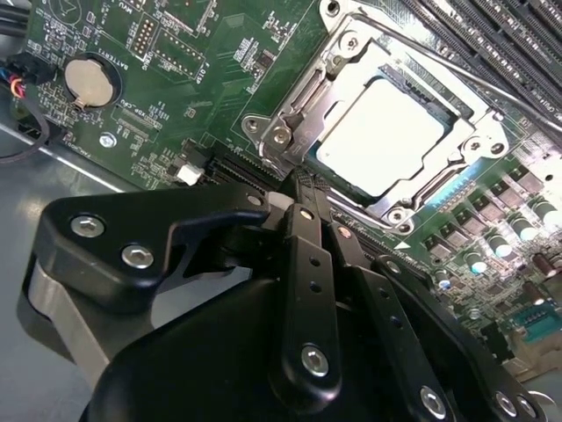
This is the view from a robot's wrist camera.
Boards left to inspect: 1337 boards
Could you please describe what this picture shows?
A black robotic gripper with several screwed-together fingers reaches over a green computer motherboard with a shiny square processor in a metal socket frame.
Say the depth of the cpu at pixel column 393, row 132. No need to be exact.
144 mm
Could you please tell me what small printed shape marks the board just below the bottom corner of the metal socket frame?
A small white triangle
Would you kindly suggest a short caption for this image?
A robotic gripper works above a computer motherboard.
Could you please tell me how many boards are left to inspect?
1337 boards
